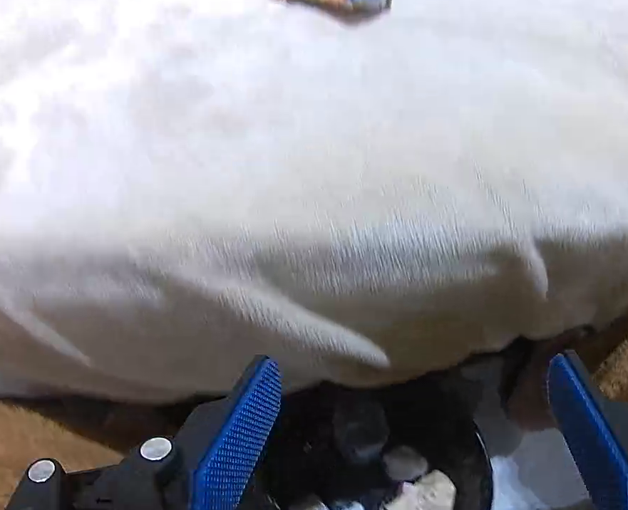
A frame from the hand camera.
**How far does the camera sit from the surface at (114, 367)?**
Close to 193 millimeters.

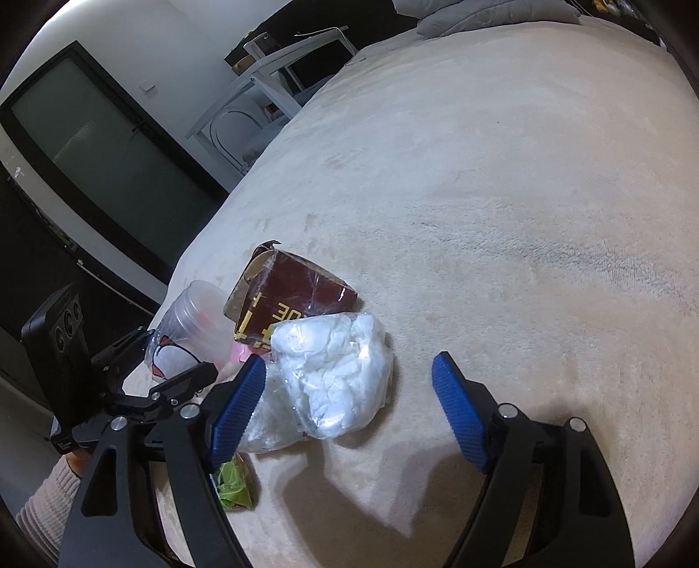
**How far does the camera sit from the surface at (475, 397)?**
Close to 78 millimeters.

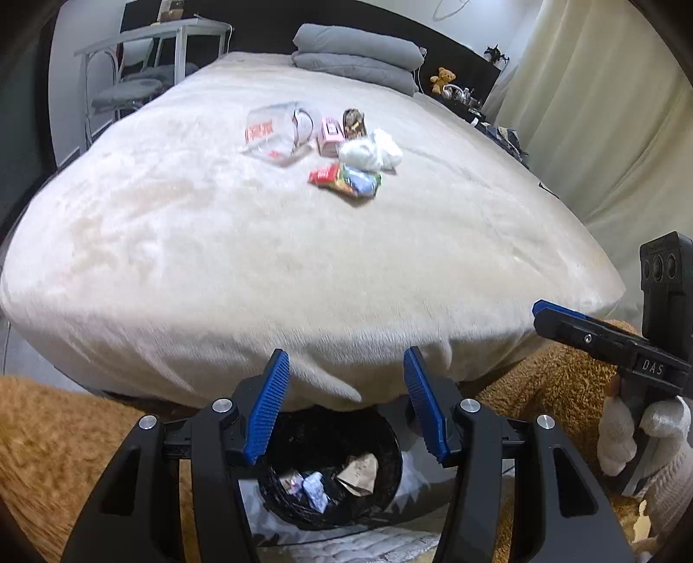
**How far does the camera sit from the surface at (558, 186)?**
Close to 1169 millimeters.

